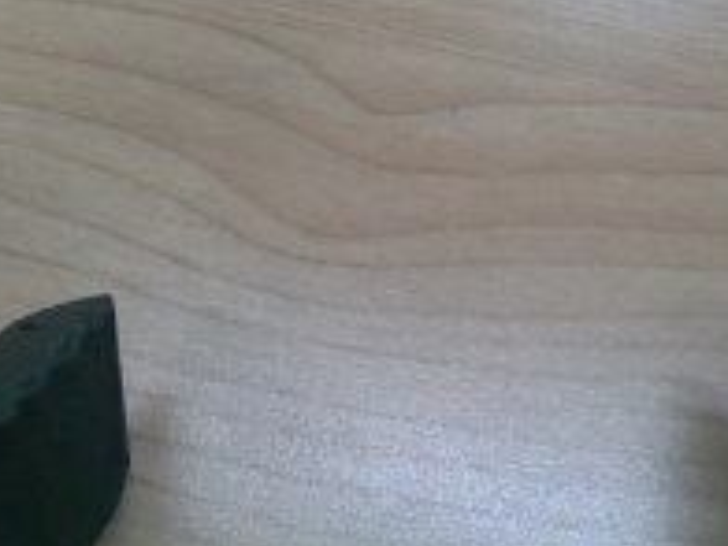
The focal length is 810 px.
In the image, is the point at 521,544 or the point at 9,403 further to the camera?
the point at 521,544

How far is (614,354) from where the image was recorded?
4.32 inches

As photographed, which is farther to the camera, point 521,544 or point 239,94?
point 239,94

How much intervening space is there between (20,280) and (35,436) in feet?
0.172

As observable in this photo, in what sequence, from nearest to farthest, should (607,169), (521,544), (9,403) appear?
(9,403) < (521,544) < (607,169)

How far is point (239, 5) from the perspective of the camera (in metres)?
0.144

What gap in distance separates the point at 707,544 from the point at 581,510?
0.016m

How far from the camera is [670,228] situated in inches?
4.72

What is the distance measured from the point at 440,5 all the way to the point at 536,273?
0.055 metres

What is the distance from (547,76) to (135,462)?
8.8 cm

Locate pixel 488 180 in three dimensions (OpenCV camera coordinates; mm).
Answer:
(19, -14, 124)

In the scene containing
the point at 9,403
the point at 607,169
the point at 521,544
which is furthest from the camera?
the point at 607,169

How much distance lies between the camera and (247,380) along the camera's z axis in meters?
0.108

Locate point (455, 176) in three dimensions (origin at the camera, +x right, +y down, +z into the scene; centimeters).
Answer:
(1.4, -1.5, 12.5)

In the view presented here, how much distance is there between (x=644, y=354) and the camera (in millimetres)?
110

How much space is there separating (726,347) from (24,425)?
8.9cm

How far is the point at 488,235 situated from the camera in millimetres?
119

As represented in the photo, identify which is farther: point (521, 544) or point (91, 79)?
point (91, 79)

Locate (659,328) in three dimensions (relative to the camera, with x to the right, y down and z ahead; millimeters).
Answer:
(41, 8, 112)

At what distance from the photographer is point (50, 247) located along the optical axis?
0.391 ft

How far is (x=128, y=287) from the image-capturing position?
4.54 inches

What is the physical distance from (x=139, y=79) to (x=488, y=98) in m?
0.058

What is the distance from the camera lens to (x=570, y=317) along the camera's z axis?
0.113 metres
